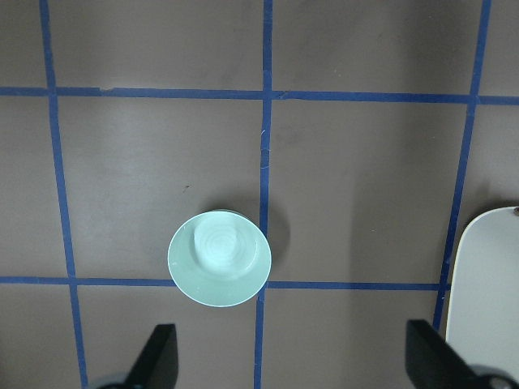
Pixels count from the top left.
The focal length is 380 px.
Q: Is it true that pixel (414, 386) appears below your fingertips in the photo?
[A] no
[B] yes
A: B
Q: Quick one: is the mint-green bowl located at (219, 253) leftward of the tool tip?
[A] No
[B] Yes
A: B
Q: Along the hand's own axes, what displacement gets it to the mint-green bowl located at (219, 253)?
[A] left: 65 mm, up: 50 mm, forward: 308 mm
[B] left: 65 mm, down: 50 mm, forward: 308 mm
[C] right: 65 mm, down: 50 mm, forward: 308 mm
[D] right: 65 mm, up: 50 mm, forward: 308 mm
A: B
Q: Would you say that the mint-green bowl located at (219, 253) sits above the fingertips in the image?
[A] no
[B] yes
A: B
